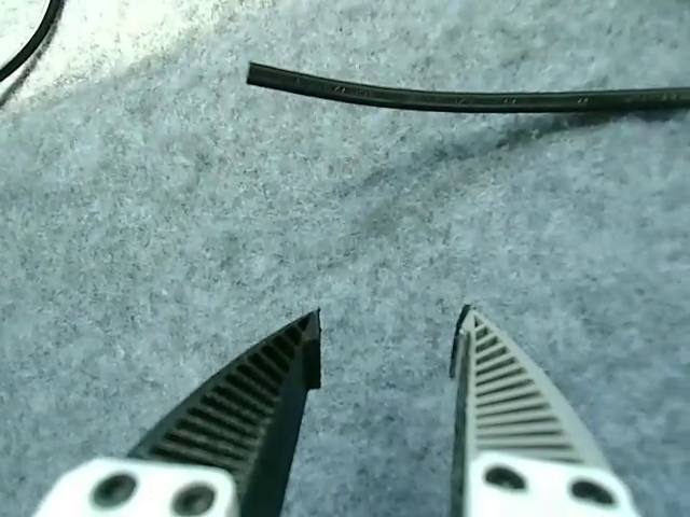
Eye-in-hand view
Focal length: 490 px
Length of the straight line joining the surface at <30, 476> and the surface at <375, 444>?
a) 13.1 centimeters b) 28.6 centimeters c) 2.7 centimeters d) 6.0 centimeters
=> a)
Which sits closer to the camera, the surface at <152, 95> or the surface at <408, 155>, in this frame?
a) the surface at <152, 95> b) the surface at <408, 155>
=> b)
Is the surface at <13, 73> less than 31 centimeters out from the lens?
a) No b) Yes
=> b)
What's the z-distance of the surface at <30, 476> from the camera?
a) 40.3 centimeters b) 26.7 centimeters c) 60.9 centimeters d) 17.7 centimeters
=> d)
